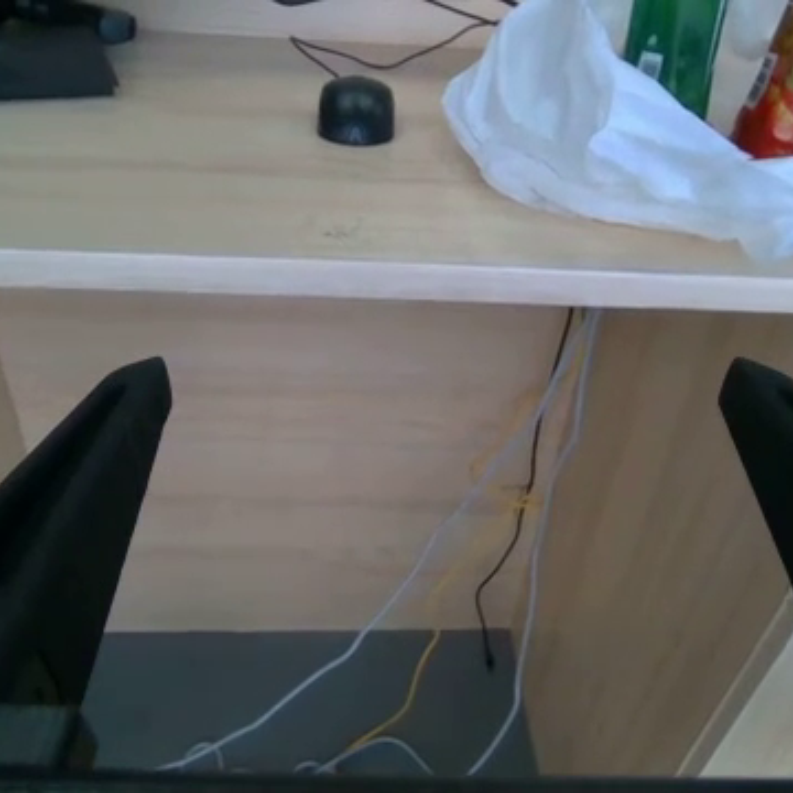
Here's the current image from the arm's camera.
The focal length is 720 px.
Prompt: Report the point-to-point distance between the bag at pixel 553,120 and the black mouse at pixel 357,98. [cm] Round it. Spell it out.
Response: Fifteen centimetres

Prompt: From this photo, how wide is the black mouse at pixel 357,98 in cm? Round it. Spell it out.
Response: Five centimetres

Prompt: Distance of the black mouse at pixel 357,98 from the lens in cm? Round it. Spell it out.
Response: Forty-six centimetres

